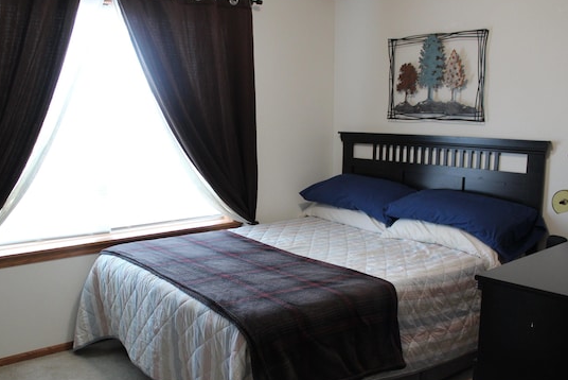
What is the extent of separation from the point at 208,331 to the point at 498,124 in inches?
90.2

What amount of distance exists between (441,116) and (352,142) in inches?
31.8

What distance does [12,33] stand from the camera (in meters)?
2.90

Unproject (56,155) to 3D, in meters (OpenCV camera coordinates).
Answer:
(-1.33, -0.20, 3.26)

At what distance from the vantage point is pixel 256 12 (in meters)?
4.01

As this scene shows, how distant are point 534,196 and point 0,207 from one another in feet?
9.85

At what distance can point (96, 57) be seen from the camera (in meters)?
3.35

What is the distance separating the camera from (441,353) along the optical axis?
2789 millimetres

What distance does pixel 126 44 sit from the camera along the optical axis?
3448 millimetres

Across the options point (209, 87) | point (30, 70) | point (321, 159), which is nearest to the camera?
point (30, 70)

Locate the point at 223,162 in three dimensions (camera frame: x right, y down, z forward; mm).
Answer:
(-413, -183, 3812)

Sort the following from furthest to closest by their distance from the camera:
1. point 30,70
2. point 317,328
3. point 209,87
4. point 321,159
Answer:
point 321,159
point 209,87
point 30,70
point 317,328

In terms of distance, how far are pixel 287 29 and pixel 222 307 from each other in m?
2.56

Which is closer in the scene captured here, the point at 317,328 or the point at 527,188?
the point at 317,328

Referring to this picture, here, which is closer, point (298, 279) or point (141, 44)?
point (298, 279)

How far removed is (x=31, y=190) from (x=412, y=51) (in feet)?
8.72

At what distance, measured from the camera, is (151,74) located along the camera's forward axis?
3457mm

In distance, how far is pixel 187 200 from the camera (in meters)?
3.88

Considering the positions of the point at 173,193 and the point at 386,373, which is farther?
the point at 173,193

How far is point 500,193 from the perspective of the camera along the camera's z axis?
3521 mm

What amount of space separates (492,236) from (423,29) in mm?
1580

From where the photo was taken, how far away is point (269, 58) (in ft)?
13.6

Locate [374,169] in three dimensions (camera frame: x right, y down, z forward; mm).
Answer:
(680, -155, 4275)
